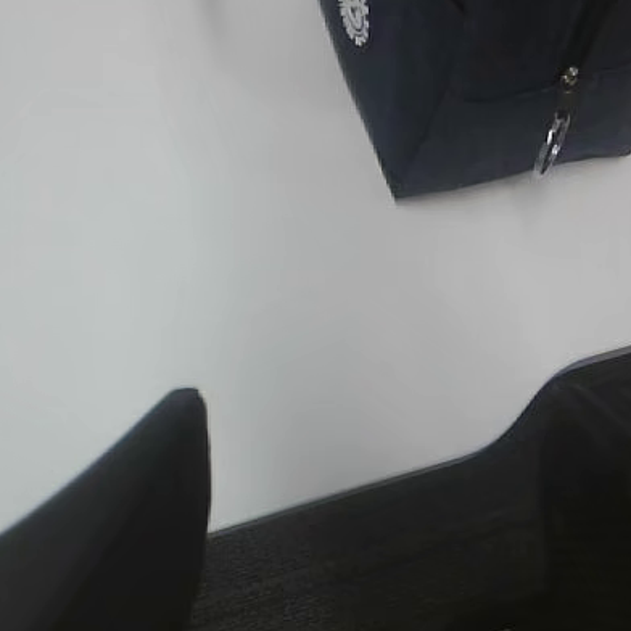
how far from the bag at column 506, row 10 are the gripper tips right now
About 170mm straight-line.

how far from the white round logo are the gripper tips right now
About 247mm straight-line.

